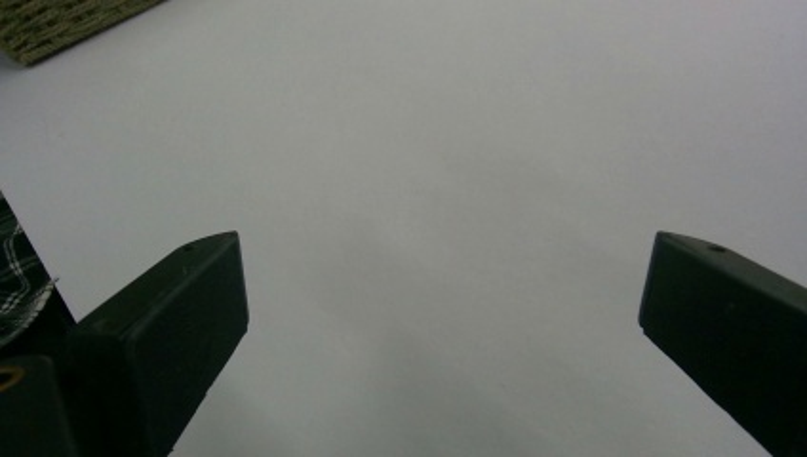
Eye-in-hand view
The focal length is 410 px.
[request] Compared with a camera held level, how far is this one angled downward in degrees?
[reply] 58°.
